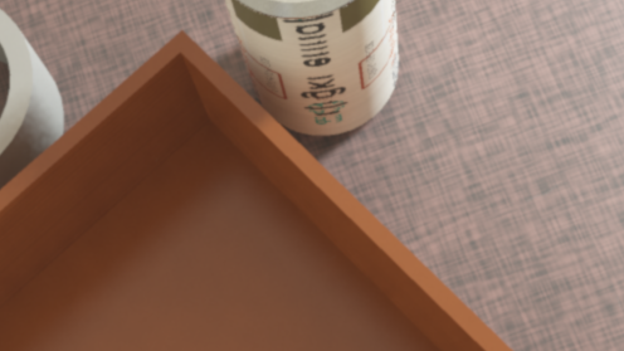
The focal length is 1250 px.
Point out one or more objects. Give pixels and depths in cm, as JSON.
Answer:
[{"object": "can", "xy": [311, 4], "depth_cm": 44.6}]

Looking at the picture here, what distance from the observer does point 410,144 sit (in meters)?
0.554

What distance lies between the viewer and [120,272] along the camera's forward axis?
543 millimetres

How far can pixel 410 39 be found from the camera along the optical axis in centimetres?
57.1

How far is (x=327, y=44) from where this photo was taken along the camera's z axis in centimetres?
47.1

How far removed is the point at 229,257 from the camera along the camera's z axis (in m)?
0.541

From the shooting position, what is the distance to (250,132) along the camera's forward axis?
0.502 m

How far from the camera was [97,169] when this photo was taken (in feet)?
1.691
